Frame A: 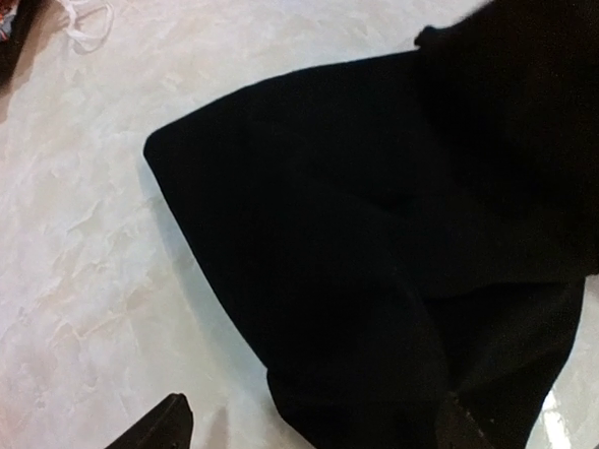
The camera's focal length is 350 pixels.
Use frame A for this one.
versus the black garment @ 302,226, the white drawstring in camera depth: farther
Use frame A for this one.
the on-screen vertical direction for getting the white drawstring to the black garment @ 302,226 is down
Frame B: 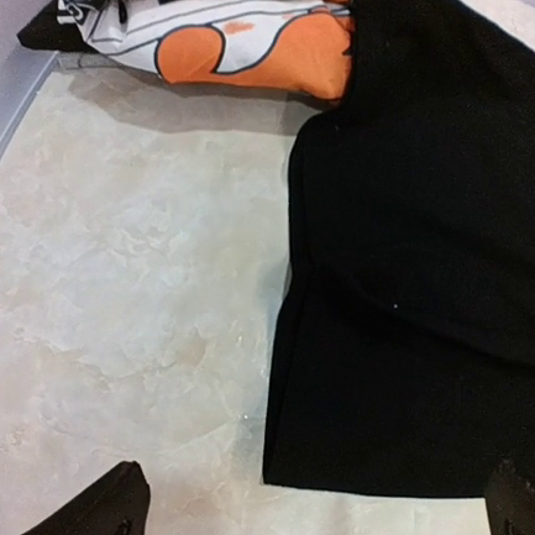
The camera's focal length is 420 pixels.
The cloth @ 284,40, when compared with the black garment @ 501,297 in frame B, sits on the left.
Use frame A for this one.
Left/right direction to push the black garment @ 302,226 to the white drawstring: left.
